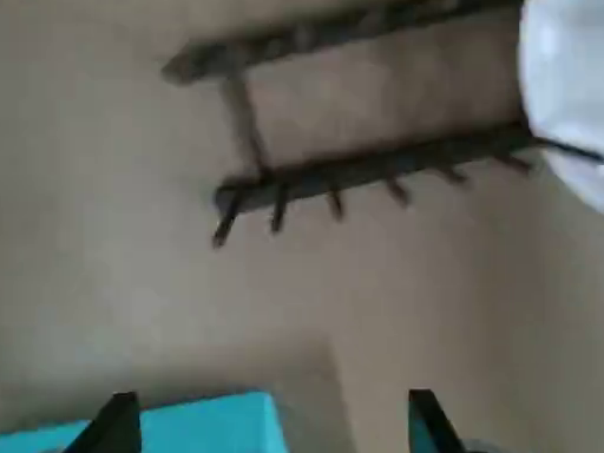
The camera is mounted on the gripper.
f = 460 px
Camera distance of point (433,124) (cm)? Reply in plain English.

Measured from the camera, point (433,124) is 36.9 cm away.

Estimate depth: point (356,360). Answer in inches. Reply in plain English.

Point (356,360) appears at a camera distance of 17.6 in.

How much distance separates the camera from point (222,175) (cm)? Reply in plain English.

Point (222,175) sits 38.1 cm from the camera.

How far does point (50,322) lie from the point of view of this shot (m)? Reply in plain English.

The camera sees point (50,322) at a depth of 0.428 m.

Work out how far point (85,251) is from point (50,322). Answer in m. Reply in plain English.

distance from point (85,251) to point (50,322) is roughly 0.086 m

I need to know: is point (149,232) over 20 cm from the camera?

yes

